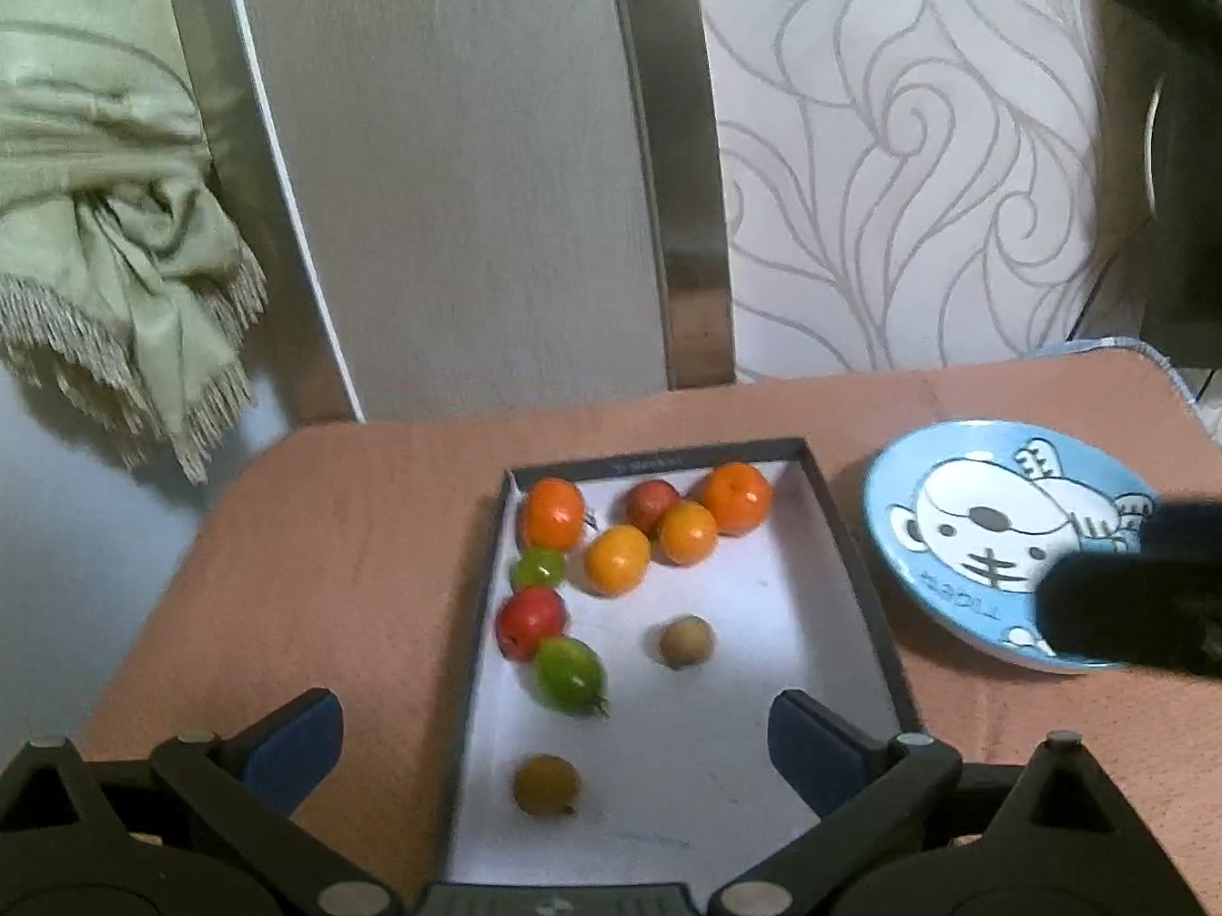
the brown round fruit at column 546, row 783 to the terracotta cloth at column 333, row 569 dist: 22 centimetres
the brown round fruit at column 546, row 783 depth (from camera): 25 centimetres
the brown round fruit at column 546, row 783 width across: 3 centimetres
